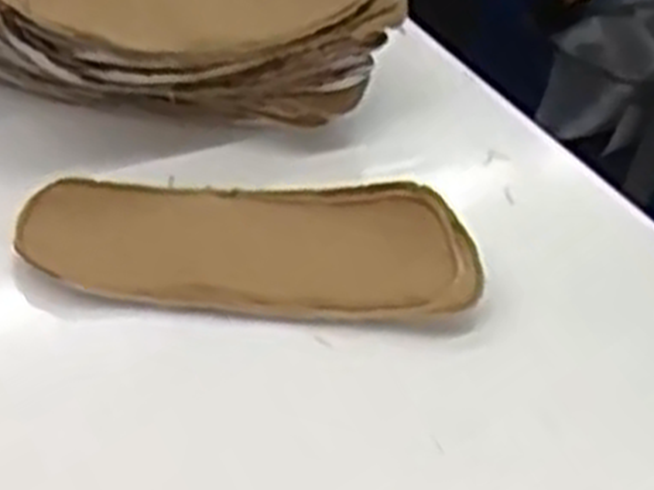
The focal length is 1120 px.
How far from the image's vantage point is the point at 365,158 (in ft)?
1.895

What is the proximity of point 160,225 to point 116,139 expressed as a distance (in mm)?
70

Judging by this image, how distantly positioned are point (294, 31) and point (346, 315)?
0.164 metres

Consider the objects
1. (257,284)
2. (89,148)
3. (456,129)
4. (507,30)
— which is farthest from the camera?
(507,30)

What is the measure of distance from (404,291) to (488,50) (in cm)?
101.2

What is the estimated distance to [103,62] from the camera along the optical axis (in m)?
0.507

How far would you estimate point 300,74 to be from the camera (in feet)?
1.828

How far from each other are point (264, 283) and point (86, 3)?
0.571 feet

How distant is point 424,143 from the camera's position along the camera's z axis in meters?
0.595

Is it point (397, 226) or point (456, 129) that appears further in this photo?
point (456, 129)

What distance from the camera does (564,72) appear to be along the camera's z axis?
1.358 metres

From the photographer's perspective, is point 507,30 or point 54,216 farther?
point 507,30

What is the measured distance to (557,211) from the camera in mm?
558

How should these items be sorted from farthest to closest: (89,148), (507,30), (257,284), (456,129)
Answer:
1. (507,30)
2. (456,129)
3. (89,148)
4. (257,284)

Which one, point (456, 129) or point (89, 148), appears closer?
point (89, 148)

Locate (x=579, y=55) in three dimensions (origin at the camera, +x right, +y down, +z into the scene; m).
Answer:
(0.286, -0.217, 1.348)

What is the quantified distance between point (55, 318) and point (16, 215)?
6.2 centimetres

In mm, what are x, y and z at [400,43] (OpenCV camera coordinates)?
(40, -113, 646)

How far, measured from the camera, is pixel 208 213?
1.664 feet

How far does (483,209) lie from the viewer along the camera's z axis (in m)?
0.556

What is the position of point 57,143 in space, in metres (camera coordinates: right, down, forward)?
(-0.129, -0.049, 0.528)

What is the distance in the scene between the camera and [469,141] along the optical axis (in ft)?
1.957

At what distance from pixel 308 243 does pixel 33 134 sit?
0.149 metres
